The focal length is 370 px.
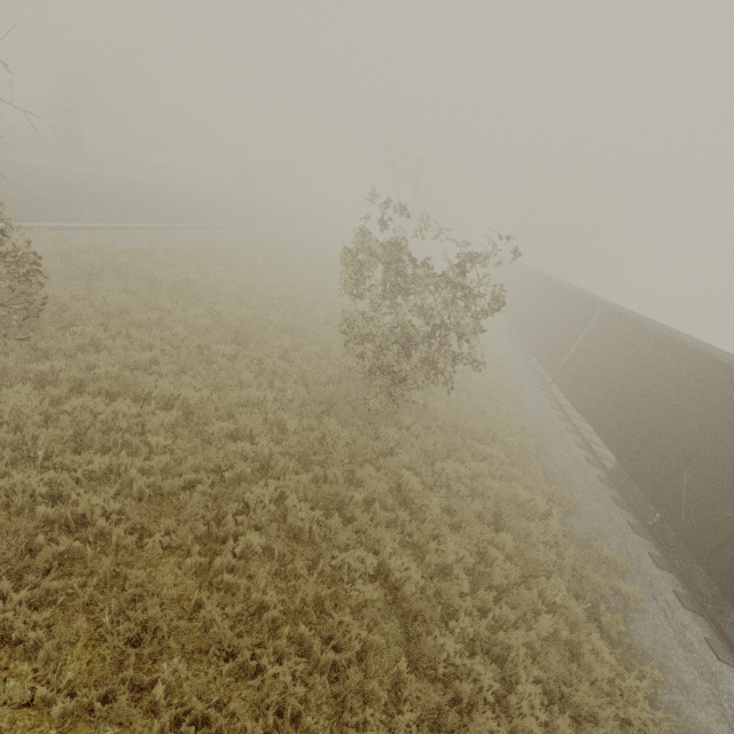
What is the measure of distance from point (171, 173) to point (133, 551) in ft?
114

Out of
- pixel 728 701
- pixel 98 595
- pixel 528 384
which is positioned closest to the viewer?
pixel 98 595

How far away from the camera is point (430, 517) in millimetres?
7777

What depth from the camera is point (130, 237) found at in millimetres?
15172

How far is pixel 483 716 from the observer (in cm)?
468

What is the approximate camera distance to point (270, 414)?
8641mm

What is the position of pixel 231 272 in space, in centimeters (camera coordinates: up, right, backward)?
(409, -587, -1585)

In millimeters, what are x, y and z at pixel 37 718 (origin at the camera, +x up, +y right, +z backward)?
(-3448, -3234, -3600)

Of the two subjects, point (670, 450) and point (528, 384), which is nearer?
point (670, 450)

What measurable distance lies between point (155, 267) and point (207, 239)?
5320mm

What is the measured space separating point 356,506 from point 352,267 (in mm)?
6014

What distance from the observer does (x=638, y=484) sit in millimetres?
9781

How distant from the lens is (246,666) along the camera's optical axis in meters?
4.54

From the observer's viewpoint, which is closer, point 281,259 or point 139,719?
point 139,719

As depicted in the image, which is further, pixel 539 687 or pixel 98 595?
pixel 539 687

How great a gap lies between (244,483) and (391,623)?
3390mm

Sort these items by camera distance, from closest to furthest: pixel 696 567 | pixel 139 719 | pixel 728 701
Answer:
pixel 139 719 → pixel 728 701 → pixel 696 567

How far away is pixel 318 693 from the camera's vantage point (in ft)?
15.1

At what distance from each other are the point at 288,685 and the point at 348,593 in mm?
1736

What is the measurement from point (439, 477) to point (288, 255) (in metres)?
17.7

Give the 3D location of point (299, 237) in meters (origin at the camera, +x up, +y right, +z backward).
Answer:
(10.24, -5.32, -29.12)

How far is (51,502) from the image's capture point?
5000mm
